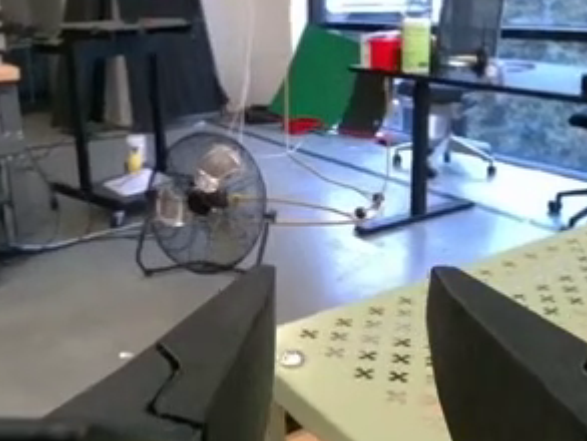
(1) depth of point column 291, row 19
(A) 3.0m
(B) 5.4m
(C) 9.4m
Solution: B
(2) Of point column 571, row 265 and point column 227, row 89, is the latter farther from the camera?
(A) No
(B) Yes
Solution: B
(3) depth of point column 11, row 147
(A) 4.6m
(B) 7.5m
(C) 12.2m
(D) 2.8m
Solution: D
